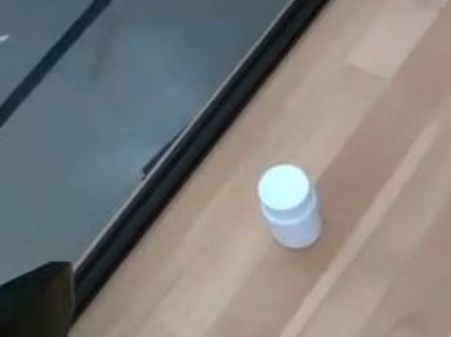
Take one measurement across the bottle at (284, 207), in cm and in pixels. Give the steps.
Physical size ≈ 3.8 cm
Edge pixels: (264, 213), (316, 200)
Size in the image = sqrt((316 - 264)^2 + (213 - 200)^2) = 54 px
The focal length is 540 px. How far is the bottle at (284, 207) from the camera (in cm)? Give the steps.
Distance = focal length * physical size / size in the image = 540 * 3.8 / 54 = 38.0 cm
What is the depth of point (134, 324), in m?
0.441
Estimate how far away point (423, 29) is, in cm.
49.3
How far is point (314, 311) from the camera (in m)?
0.405
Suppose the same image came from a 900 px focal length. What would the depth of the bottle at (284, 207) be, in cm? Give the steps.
Distance = focal length * physical size / size in the image = 900 * 3.8 / 54 = 63.3 cm
